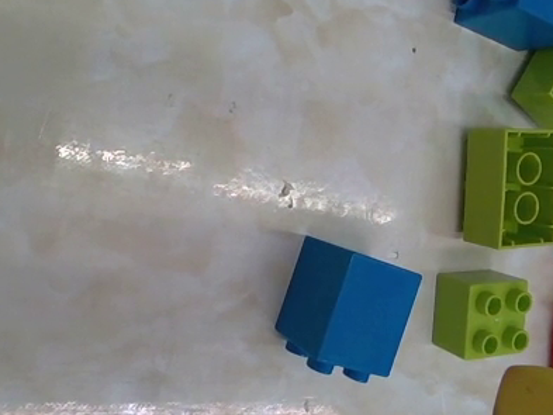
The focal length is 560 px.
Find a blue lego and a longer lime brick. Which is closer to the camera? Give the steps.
Blue lego: at (348, 300), depth ~ 18.6 cm
Longer lime brick: at (511, 163), depth ~ 22.0 cm
Depths: 18.6 < 22.0
Closer to the camera: blue lego
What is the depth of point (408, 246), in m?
0.230
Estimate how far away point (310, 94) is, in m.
0.208
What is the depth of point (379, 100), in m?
0.219
